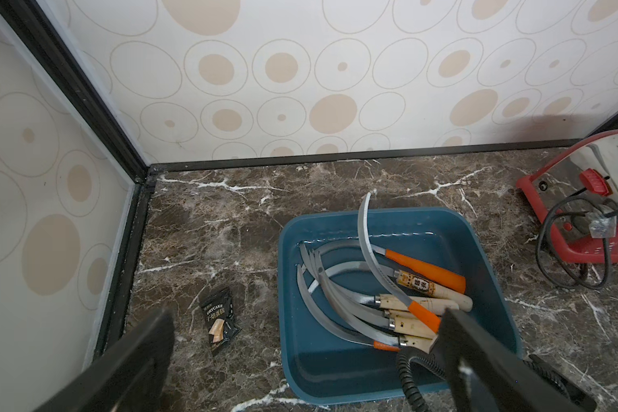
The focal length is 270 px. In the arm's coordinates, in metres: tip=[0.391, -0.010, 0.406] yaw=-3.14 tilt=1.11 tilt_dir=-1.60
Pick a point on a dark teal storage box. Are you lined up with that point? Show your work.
Dark teal storage box: at (335, 370)
Where the gripper would land, going straight down: (289, 367)
Error right in the picture ≈ 0.072 m
Error up in the picture ≈ -0.001 m
Picture right, in the arm's axes = (cos(yaw), sin(yaw)) = (cos(-3.14), sin(-3.14)) = (-1.000, -0.002)
Picture up, in the arm's axes = (-sin(yaw), cos(yaw)) = (0.002, -1.000)
Move = error right × picture right + error up × picture up = 0.072 × (-1.000, -0.002) + (-0.001) × (0.002, -1.000) = (-0.072, 0.001) m
Target = tip + move = (0.391, -0.010) + (-0.072, 0.001) = (0.319, -0.009) m
Distance to move = √((-0.072)² + 0.001²) = 0.072 m
Lined up (within 0.02 m)? 0.072 ≥ 0.02, so no
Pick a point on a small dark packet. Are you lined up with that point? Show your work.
Small dark packet: at (218, 305)
Where the gripper would land, going straight down: (289, 367)
Error right in the picture ≈ -0.118 m
Error up in the picture ≈ 0.079 m
Picture right, in the arm's axes = (cos(yaw), sin(yaw)) = (cos(-3.14), sin(-3.14)) = (-1.000, -0.002)
Picture up, in the arm's axes = (-sin(yaw), cos(yaw)) = (0.002, -1.000)
Move = error right × picture right + error up × picture up = -0.118 × (-1.000, -0.002) + 0.079 × (0.002, -1.000) = (0.118, -0.079) m
Target = tip + move = (0.391, -0.010) + (0.118, -0.079) = (0.509, -0.089) m
Distance to move = √(0.118² + (-0.079)²) = 0.142 m
Lined up (within 0.02 m)? 0.142 ≥ 0.02, so no
